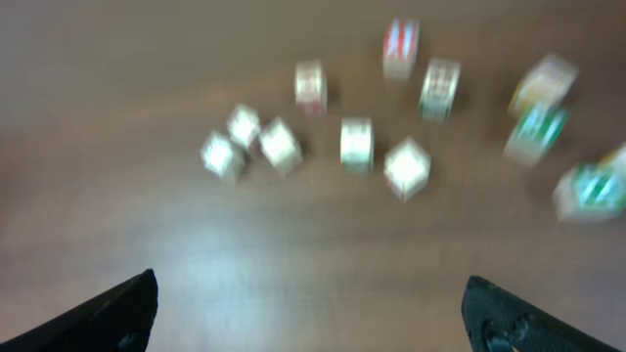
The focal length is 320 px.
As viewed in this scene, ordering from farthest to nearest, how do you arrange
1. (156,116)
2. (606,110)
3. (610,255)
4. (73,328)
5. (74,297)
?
(156,116) > (74,297) > (606,110) > (610,255) > (73,328)

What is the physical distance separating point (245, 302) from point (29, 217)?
1.198 feet

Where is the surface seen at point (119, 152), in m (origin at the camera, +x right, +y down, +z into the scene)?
(-0.268, -0.032, 0.445)

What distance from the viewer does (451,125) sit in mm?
325

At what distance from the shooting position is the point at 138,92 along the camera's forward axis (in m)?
0.451

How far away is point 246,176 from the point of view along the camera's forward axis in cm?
37.1

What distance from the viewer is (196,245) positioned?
0.357m

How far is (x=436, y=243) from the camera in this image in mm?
289

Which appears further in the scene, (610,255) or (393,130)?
(393,130)

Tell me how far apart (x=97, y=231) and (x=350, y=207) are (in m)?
0.328

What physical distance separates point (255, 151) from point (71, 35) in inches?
9.47

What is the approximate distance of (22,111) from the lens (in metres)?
0.484

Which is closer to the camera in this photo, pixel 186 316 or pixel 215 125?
pixel 186 316

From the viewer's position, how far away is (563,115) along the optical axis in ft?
0.976

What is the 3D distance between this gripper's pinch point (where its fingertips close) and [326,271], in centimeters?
22.2

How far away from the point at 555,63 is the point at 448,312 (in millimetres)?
269

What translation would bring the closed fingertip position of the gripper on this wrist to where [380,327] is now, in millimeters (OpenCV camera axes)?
(62, 99, 183)

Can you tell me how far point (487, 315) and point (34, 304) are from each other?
0.510m

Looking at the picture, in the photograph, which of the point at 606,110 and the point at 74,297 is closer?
the point at 606,110

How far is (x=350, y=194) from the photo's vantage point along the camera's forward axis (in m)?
0.329

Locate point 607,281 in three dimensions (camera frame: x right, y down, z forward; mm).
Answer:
(233, 83, 246)

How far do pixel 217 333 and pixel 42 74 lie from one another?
0.398m

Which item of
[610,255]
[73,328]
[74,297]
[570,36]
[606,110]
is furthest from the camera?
[74,297]

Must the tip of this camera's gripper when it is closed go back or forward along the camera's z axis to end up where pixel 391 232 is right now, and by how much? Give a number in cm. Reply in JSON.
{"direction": "forward", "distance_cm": 20.9}

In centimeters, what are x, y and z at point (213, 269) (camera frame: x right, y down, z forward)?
(-10.3, 10.2, 34.0)

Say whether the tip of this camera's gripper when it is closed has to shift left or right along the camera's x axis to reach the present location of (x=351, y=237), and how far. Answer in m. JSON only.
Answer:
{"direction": "right", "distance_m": 0.041}

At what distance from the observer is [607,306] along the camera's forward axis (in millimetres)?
241
